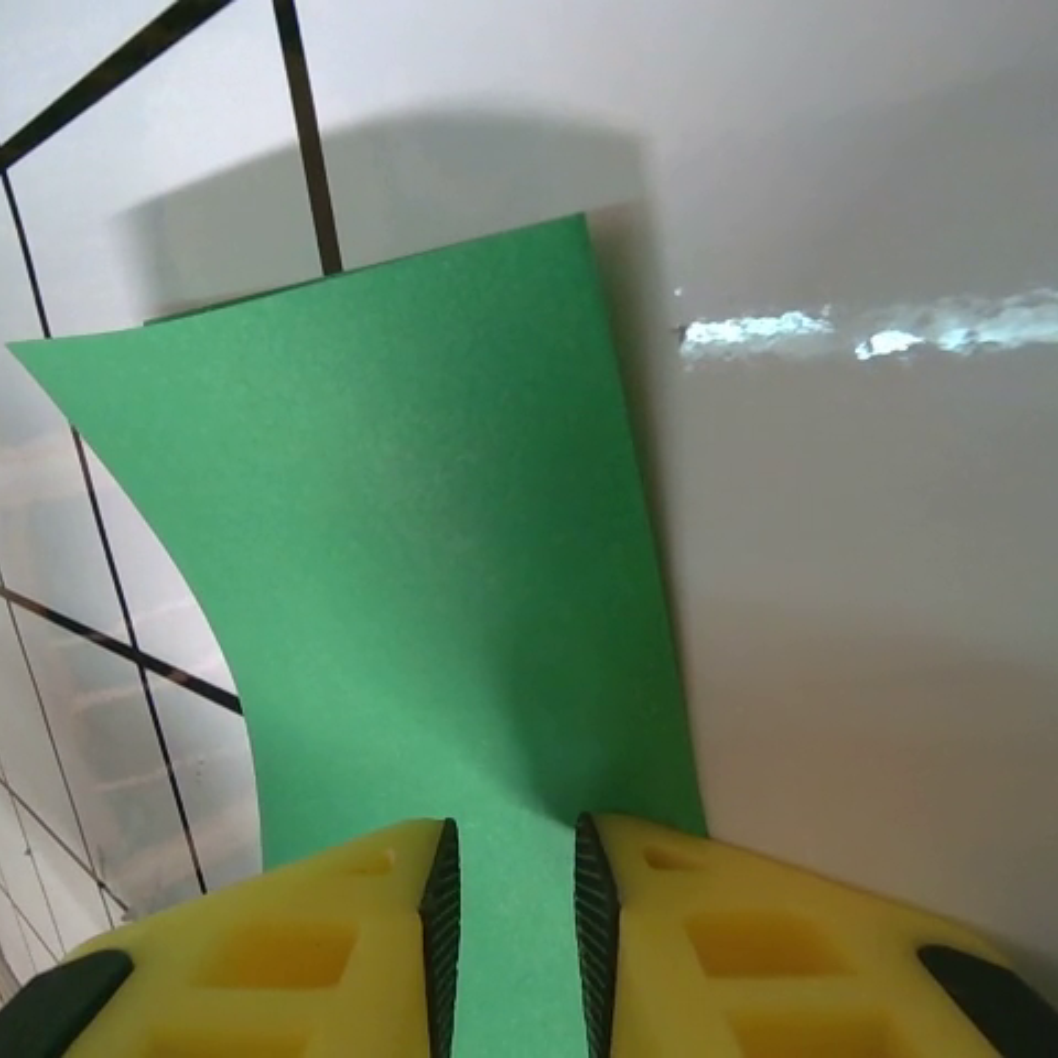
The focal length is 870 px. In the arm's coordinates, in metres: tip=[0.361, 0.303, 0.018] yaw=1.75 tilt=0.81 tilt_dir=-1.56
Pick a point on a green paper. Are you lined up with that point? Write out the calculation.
Green paper: pixel (378, 461)
Going straight down, the gripper lands at: (556, 835)
Offset right in the image ≈ -0.024 m
Offset up in the image ≈ 0.040 m
Image right, in the arm's axes = (cos(yaw), sin(yaw)) = (cos(1.75), sin(1.75)) = (-0.178, 0.984)
Image up, in the arm's axes = (-sin(yaw), cos(yaw)) = (-0.984, -0.178)
Move = offset right · image right + offset up · image up = -0.024 · (-0.178, 0.984) + 0.040 · (-0.984, -0.178) = (-0.035, -0.031) m
Goal = tip + move = (0.361, 0.303) + (-0.035, -0.031) = (0.326, 0.272) m
Length of the move = √((-0.035)² + (-0.031)²) = 0.047 m
Lined up (within 0.02 m)? 0.047 ≥ 0.02, so no
